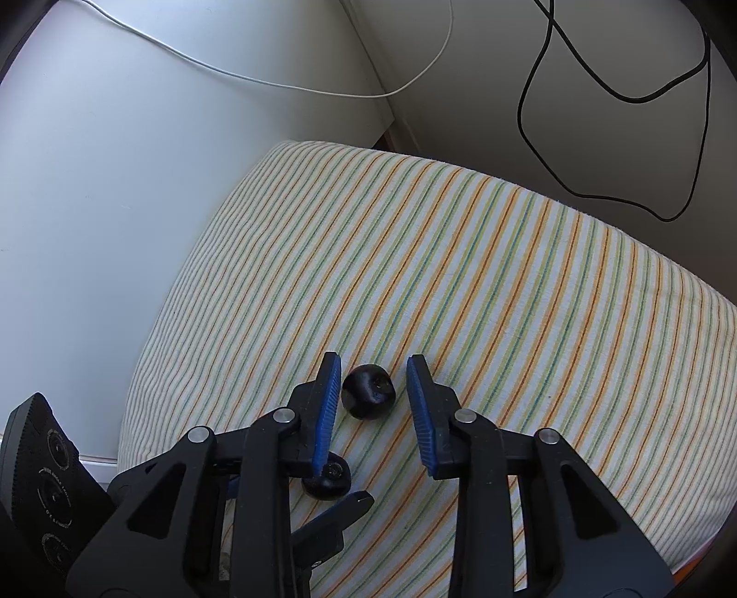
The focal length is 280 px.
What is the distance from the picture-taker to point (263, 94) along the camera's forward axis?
0.206 meters

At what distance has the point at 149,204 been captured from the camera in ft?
0.560

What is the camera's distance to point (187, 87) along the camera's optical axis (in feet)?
0.481

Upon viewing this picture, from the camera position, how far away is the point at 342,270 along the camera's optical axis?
0.461 ft

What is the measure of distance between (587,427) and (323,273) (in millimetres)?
142

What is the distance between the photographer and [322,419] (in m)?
0.079

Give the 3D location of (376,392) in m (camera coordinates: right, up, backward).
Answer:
(0.003, -0.040, -0.108)

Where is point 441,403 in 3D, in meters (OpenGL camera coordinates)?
(0.023, -0.036, -0.085)

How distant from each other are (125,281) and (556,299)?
0.963ft

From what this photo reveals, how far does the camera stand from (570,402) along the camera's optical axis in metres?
0.083

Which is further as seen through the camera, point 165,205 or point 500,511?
point 165,205

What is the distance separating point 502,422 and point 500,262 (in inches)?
2.61

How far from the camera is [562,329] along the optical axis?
94 mm

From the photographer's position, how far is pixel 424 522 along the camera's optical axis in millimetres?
86

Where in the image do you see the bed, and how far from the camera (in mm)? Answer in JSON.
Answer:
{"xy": [507, 276], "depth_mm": 110}

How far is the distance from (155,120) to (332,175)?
6.10 inches

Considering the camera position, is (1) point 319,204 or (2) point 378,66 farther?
(2) point 378,66

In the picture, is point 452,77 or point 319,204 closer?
point 319,204
